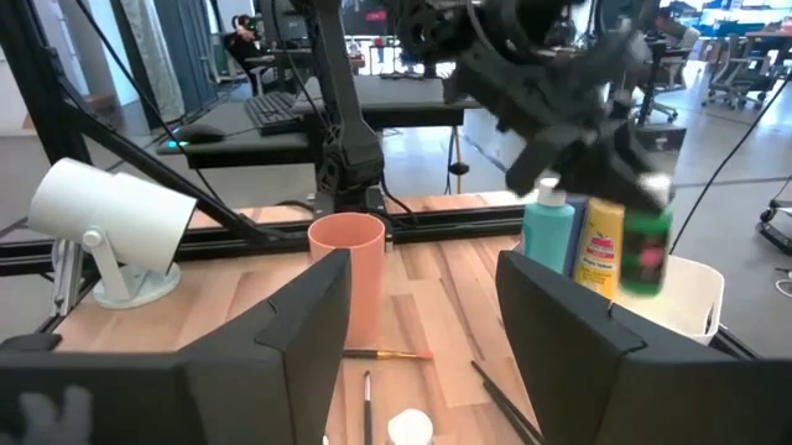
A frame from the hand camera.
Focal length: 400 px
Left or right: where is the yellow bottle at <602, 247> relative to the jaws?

right

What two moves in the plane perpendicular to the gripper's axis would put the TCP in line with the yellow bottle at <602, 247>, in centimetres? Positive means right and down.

(21.2, 11.8)

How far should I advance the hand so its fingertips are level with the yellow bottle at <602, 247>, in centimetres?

29.5

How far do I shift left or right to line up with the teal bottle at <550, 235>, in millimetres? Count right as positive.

150

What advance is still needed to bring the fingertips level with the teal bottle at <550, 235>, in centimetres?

28.5

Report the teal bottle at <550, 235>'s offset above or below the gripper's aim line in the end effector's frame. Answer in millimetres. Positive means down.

100

